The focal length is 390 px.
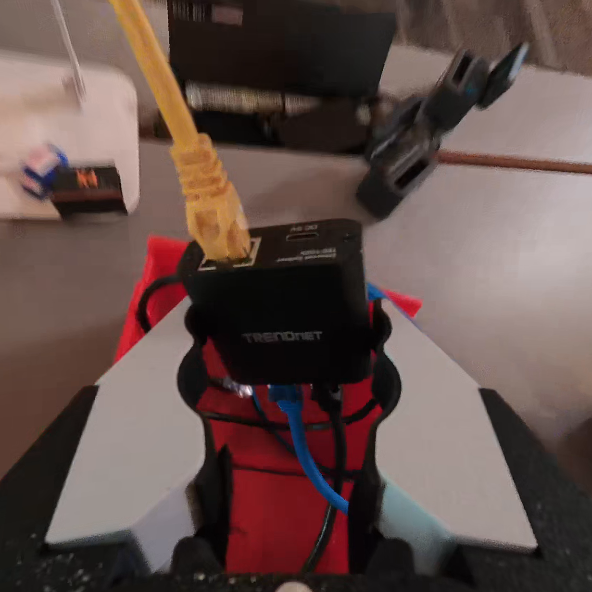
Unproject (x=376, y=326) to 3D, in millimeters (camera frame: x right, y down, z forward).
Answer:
(26, 11, 126)

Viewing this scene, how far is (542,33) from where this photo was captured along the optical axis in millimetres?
1863

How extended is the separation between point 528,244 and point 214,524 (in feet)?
1.60

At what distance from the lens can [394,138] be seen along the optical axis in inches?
17.12

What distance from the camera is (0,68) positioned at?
391 millimetres

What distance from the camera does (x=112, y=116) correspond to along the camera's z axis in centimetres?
40.8

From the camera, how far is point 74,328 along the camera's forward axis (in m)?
0.33

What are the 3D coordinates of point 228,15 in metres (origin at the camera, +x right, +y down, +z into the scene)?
(-0.072, -0.291, 0.444)

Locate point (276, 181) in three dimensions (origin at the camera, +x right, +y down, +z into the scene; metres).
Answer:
(-0.023, -0.121, 0.440)

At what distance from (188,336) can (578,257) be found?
580 millimetres

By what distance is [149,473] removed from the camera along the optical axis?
6.7cm

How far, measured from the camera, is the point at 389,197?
42.3 centimetres

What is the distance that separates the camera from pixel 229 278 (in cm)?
11.0

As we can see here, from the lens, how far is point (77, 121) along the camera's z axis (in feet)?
1.30
